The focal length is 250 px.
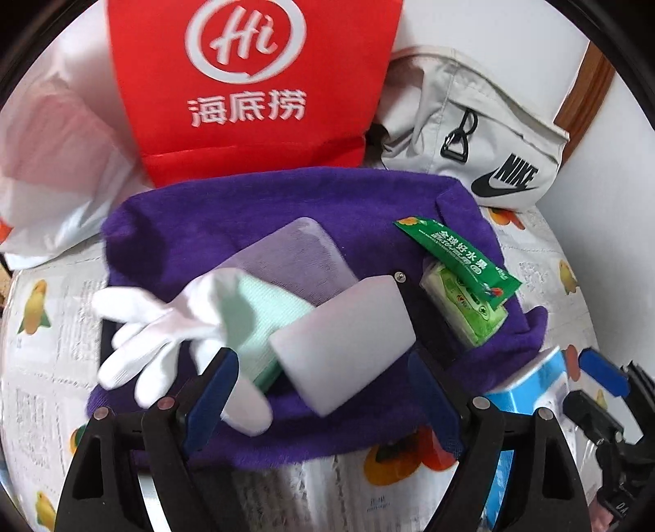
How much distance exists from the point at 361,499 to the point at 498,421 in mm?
127

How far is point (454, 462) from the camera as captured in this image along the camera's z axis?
0.461 ft

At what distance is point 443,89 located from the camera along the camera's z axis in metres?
0.173

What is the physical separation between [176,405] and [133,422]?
0.062 feet

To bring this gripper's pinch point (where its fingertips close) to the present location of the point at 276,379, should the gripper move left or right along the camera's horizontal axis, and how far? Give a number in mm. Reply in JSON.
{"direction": "left", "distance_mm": 30}

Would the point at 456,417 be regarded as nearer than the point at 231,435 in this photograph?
Yes

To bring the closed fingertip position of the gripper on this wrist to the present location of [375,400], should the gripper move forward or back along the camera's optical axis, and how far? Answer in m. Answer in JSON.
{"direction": "forward", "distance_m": 0.025}

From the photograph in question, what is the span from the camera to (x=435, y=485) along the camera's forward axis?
0.131m

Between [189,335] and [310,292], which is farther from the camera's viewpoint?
[310,292]

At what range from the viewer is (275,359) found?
0.149 m

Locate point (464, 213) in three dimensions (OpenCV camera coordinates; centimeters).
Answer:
(14.3, -7.2, 22.0)

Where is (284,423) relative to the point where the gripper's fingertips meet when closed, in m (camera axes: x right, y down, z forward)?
(-0.024, 0.051, 0.006)

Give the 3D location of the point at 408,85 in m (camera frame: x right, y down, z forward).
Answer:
(0.088, -0.207, 0.190)

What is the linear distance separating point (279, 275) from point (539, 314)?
0.811ft

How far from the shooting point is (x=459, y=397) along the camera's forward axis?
0.072m

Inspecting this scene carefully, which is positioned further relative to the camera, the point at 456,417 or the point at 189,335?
the point at 189,335

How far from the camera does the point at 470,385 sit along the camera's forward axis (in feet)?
0.464

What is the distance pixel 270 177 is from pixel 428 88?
0.181 m

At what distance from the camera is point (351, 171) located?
0.701 ft

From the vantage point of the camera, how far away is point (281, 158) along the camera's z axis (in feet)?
0.692

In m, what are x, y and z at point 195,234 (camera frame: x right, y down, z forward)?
(-0.109, -0.043, 0.192)

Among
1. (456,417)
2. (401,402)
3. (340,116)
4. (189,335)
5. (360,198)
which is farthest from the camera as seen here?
(360,198)

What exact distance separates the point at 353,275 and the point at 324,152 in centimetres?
12.1

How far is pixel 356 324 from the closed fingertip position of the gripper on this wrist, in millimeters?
23

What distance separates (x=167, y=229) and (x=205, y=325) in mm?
122

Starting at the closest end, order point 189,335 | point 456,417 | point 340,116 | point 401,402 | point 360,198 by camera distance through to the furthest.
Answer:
point 456,417, point 189,335, point 401,402, point 340,116, point 360,198

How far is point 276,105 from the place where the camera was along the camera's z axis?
163 mm
